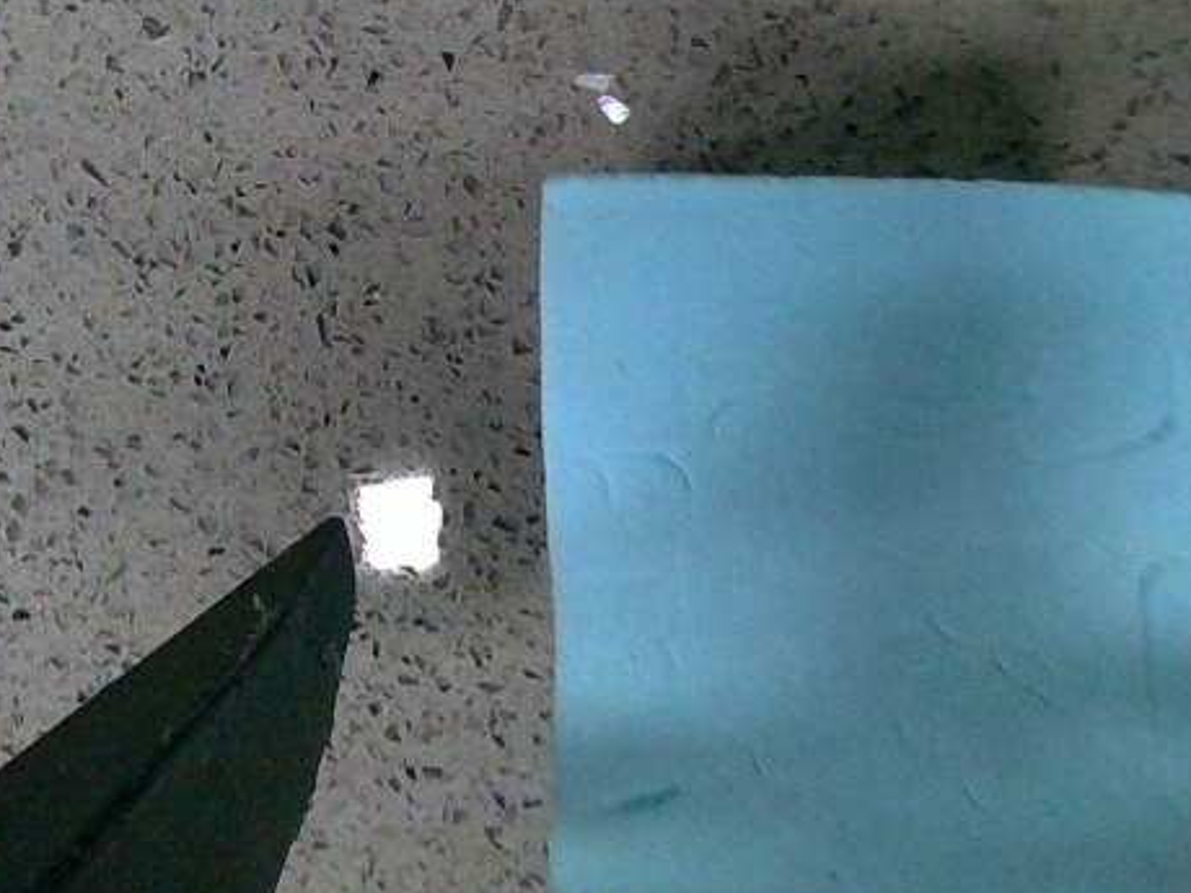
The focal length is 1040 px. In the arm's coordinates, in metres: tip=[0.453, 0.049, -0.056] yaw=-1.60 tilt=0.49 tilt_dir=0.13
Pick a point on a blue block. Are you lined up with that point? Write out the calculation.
Blue block: pixel (917, 537)
Going straight down, the gripper lands at: (752, 546)
Offset right in the image ≈ 0.012 m
Offset up in the image ≈ 0.008 m
Image right, in the arm's axes = (cos(yaw), sin(yaw)) = (cos(-1.60), sin(-1.60)) = (-0.029, -1.000)
Image up, in the arm's axes = (-sin(yaw), cos(yaw)) = (1.000, -0.029)
Move = offset right × image right + offset up × image up = 0.012 × (-0.029, -1.000) + 0.008 × (1.000, -0.029) = (0.008, -0.012) m
Goal = tip + move = (0.453, 0.049) + (0.008, -0.012) = (0.461, 0.037) m
Length of the move = √(0.008² + (-0.012)²) = 0.014 m
Lined up (within 0.02 m)? 0.014 < 0.02, so yes
